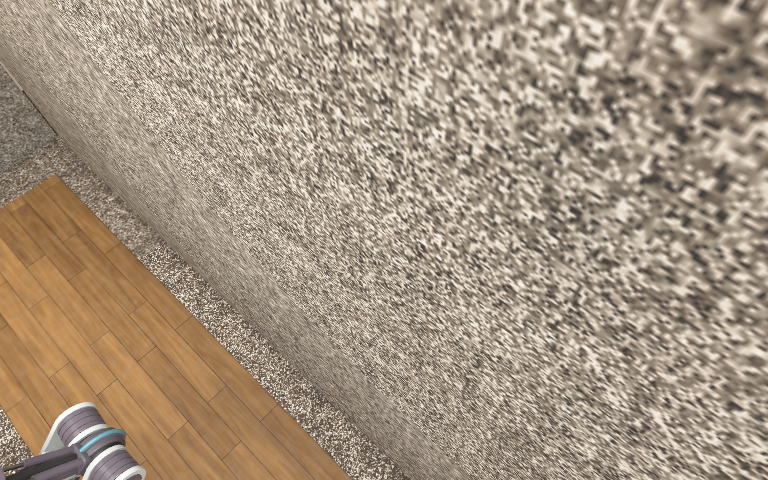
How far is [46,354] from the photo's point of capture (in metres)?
2.296

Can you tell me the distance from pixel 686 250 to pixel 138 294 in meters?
2.529

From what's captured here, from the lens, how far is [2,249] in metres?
2.601

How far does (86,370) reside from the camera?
2.252 meters

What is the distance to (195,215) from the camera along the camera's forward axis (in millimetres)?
1503

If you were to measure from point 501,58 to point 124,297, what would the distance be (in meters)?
2.509

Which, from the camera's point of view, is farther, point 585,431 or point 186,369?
point 186,369

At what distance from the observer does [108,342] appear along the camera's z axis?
2.320 m

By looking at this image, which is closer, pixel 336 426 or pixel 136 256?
pixel 336 426

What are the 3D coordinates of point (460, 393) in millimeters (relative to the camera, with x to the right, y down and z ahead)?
(126, 253, 849)

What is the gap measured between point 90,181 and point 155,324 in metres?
1.021

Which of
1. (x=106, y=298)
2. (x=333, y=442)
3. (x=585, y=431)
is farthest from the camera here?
(x=106, y=298)

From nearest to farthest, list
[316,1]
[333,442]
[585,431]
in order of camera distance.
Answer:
[316,1] < [585,431] < [333,442]

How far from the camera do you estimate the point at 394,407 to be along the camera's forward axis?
130.2 cm

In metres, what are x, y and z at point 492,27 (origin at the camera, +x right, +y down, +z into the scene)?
(0.067, -0.132, 0.321)

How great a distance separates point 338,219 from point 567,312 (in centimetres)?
35.3

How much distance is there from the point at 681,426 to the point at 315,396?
1.866 meters

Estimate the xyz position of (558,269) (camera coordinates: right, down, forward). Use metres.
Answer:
(0.148, 0.025, 0.437)

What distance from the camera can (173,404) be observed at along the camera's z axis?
2165 mm

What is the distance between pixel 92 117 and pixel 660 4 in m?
1.786

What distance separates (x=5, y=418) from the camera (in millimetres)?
2153

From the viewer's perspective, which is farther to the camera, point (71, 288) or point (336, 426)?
point (71, 288)

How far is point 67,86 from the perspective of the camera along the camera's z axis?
1597 millimetres
